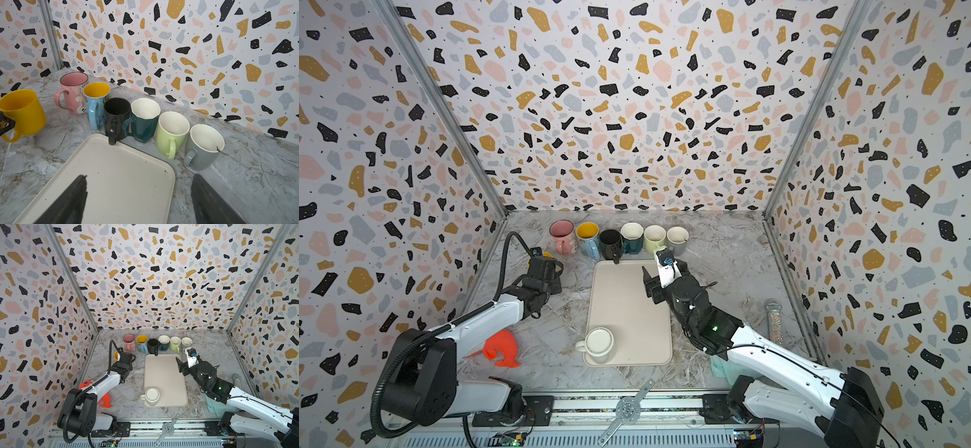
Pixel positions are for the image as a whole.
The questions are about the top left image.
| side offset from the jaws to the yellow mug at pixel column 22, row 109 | 0.279 meters left. |
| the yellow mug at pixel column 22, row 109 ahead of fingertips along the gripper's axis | 0.245 meters. |
